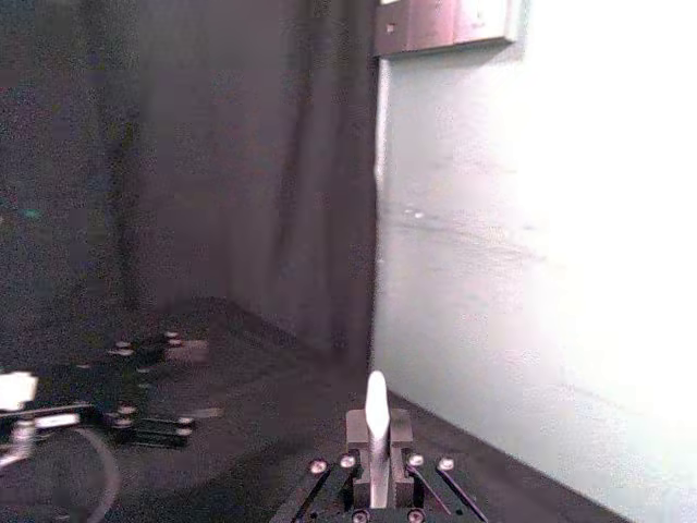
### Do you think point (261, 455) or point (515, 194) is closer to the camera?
Point (261, 455).

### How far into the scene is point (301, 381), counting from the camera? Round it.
Roughly 58 centimeters.

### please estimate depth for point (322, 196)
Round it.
Roughly 88 centimeters.

